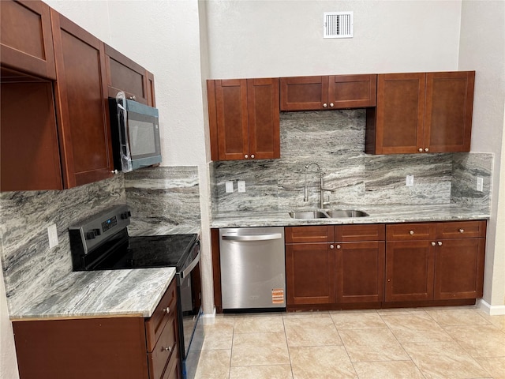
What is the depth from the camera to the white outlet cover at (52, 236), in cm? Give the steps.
Edge pixels: (51, 224), (54, 247)
Actual size parallel to the image plane ≈ 12.5 cm
Size in pixels = √((54 - 51)² + (247 - 224)²) = 23 px
Focal length ≈ 350 px
Distance = focal length · actual size / size in pixels = 350 · 12.5 / 23 = 190.2 cm
